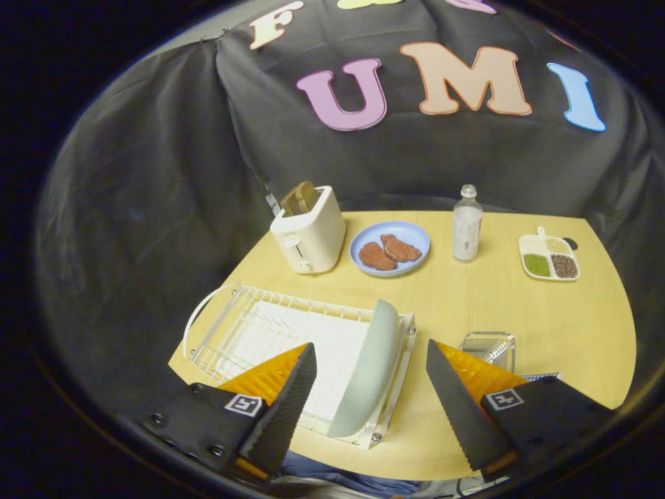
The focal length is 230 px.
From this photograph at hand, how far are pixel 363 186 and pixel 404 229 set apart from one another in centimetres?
33.8

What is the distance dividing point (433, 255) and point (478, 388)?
0.482 meters

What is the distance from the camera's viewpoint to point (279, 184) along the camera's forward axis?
3.168ft

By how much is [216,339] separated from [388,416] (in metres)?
0.458

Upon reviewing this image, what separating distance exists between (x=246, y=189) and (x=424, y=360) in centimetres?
94.3

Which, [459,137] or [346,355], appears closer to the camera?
[346,355]

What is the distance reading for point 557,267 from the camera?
1.054 ft

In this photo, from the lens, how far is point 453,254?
479 mm

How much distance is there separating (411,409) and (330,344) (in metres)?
0.204

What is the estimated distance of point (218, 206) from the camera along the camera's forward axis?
0.805 meters

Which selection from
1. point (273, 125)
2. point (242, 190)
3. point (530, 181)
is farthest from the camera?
point (242, 190)

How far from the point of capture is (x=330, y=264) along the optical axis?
558 millimetres

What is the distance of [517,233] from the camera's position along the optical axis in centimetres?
46.6

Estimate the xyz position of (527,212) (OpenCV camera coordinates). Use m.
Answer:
(0.685, -0.167, 0.580)

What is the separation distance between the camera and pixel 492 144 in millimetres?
507

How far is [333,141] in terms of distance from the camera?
73.6cm

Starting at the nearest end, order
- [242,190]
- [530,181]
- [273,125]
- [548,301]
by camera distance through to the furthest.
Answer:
[548,301], [530,181], [273,125], [242,190]

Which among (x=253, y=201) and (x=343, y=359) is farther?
(x=253, y=201)

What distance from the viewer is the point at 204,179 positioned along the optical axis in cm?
72.5

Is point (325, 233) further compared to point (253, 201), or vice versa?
point (253, 201)

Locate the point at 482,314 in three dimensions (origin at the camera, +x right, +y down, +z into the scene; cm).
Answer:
(27.9, 14.1, 34.3)

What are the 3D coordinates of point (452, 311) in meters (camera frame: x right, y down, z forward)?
(0.226, 0.137, 0.373)

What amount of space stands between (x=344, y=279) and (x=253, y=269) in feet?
1.047
